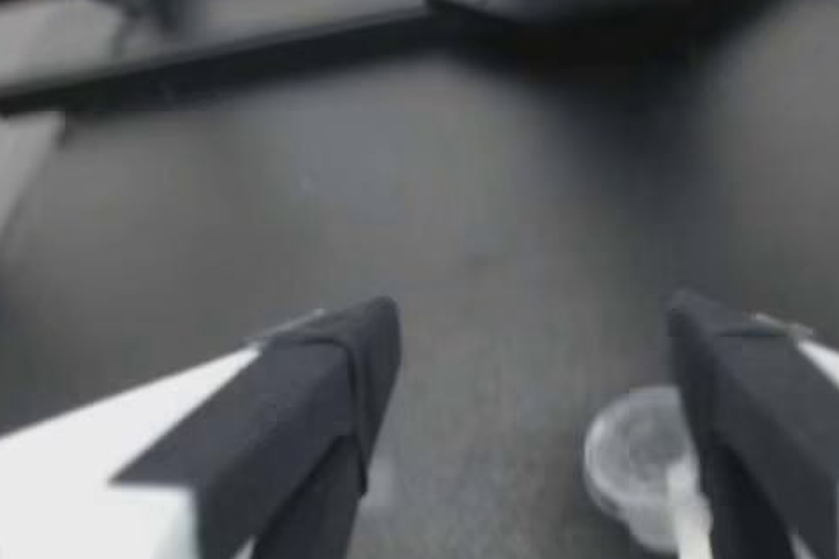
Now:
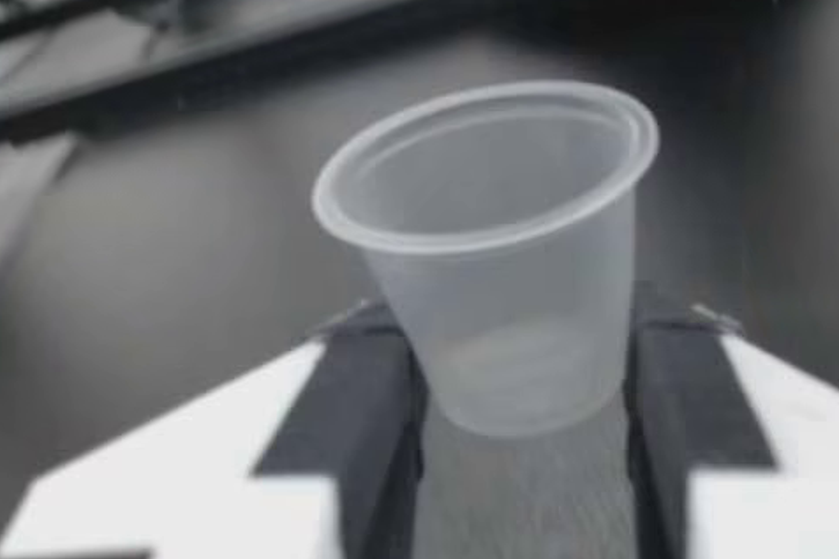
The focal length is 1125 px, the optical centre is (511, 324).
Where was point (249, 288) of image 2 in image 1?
[256, 273]
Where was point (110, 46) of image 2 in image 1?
[85, 29]
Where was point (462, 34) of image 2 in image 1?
[426, 54]
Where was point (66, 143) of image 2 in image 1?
[55, 124]
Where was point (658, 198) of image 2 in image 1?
[601, 220]
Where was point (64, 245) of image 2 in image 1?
[73, 223]
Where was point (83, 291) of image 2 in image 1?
[100, 267]
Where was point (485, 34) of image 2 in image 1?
[447, 57]
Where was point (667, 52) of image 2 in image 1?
[606, 90]
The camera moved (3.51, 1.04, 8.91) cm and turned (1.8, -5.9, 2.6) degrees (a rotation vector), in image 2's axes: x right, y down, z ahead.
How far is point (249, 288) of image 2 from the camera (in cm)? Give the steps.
Match in image 1: (256, 273)
Lens distortion: small
Without the rotation = (256, 273) rotated by (-1.8, 5.9, -2.6) degrees = (374, 318)
Disparity in x = 374 - 249 = 125 px
Pixels from centre = 374 - 511 = -137 px
Depth = (focal length * move right - pixels from centre * move ahead) / disparity = (1125 * 3.51 - (-137) * 8.91) / 125 = (3948.75 - (-1220.67)) / 125 = 5169.42 / 125 = 41.4 cm
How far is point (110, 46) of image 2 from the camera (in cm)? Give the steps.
Match in image 1: (85, 29)
Lens distortion: small
Without the rotation = (85, 29) rotated by (-1.8, 5.9, -2.6) degrees = (204, 92)
Disparity in x = 204 - 110 = 94 px
Pixels from centre = 204 - 511 = -307 px
Depth = (focal length * move right - pixels from centre * move ahead) / disparity = (1125 * 3.51 - (-307) * 8.91) / 94 = (3948.75 - (-2735.37)) / 94 = 6684.12 / 94 = 71.1 cm
